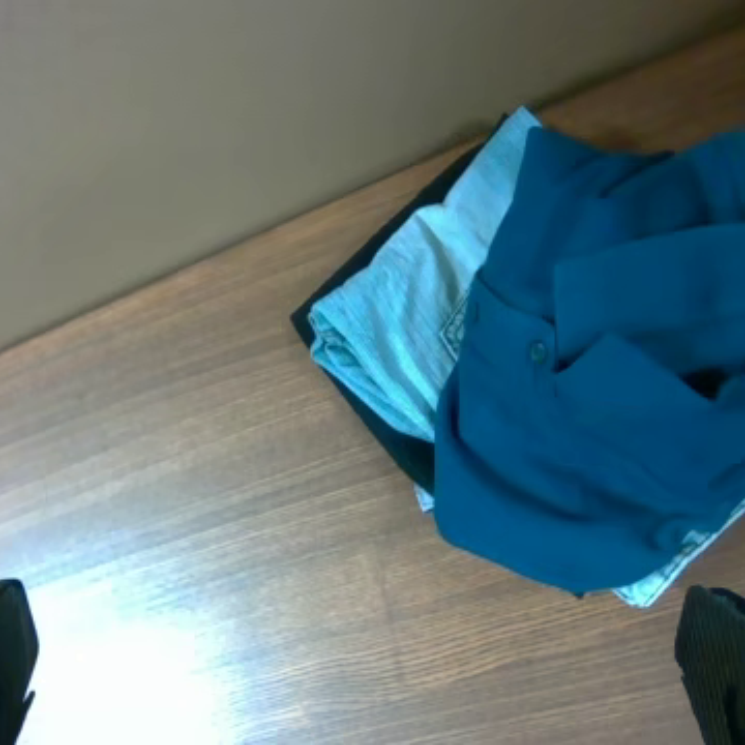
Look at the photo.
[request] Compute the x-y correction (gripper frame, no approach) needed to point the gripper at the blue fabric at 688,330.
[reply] right by 0.152 metres, down by 0.045 metres
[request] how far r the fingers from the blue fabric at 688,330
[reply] 0.281 metres
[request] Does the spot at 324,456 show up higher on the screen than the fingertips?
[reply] yes
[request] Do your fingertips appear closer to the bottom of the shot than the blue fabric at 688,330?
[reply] yes
